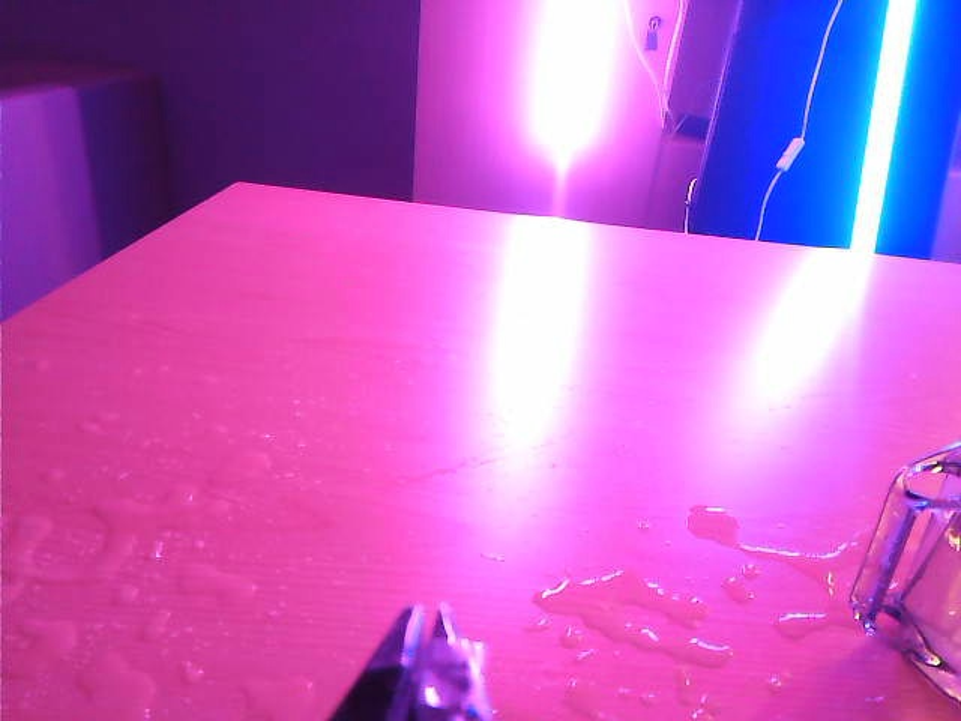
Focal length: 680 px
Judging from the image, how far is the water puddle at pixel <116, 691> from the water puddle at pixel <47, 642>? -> 4.1 cm
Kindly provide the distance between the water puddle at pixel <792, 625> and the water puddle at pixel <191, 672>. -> 25.8 cm
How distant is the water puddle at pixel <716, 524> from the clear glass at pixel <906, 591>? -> 9.6 cm
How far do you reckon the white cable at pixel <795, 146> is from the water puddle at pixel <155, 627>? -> 134.9 cm
